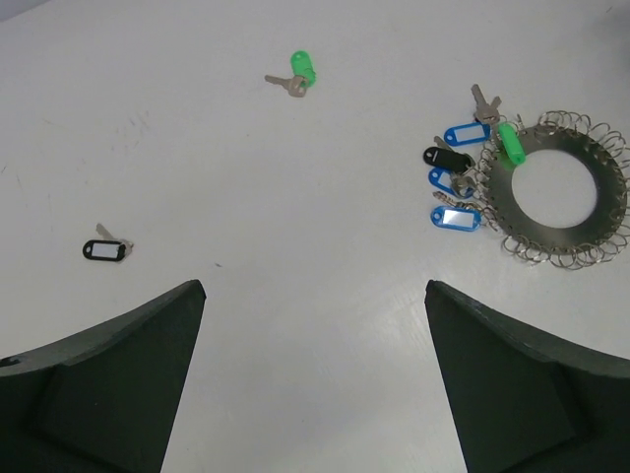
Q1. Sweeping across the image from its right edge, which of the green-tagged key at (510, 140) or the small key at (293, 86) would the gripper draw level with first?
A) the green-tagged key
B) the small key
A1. A

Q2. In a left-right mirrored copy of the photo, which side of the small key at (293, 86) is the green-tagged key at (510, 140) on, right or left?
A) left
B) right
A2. A

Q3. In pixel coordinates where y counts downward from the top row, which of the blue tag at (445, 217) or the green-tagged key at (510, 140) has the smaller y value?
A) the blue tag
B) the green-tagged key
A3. B

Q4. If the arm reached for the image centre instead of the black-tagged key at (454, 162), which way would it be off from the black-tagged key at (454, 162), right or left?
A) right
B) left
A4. B

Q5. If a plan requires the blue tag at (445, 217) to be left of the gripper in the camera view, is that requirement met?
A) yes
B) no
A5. B

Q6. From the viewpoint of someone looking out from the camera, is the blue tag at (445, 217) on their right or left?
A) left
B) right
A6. B

